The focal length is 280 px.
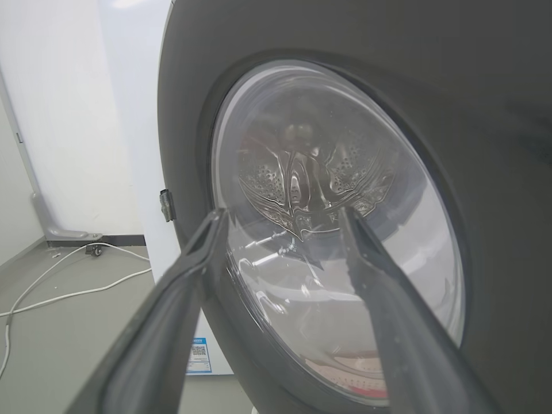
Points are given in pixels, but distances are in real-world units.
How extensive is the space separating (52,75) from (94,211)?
490mm

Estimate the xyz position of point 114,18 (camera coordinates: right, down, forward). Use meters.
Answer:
(-0.206, -0.240, 0.349)

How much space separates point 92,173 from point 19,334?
54.4cm

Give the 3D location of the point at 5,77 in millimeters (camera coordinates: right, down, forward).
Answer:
(-883, -423, 898)

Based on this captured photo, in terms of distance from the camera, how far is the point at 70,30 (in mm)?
830

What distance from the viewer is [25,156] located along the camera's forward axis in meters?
1.01

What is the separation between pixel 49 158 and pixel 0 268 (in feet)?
1.33

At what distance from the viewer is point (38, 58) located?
0.87 metres

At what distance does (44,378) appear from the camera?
0.67 meters

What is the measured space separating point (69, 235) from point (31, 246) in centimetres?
12.6

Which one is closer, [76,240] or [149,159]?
[149,159]

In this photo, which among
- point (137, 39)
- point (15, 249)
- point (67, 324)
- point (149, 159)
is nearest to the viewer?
point (137, 39)

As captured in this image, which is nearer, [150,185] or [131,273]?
[150,185]

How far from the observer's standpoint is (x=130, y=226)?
3.746 feet

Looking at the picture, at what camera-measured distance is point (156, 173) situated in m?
0.43

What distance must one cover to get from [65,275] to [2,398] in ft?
1.53

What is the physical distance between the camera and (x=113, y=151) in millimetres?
1000

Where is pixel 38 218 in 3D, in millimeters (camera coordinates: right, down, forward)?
(-914, 45, 1098)

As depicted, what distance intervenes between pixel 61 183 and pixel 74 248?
0.28 metres

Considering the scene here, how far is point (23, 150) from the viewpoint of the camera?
1.01 meters

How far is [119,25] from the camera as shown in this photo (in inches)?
13.88

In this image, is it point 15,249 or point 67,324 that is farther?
point 15,249

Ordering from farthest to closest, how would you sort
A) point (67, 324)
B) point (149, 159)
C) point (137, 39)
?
point (67, 324) → point (149, 159) → point (137, 39)
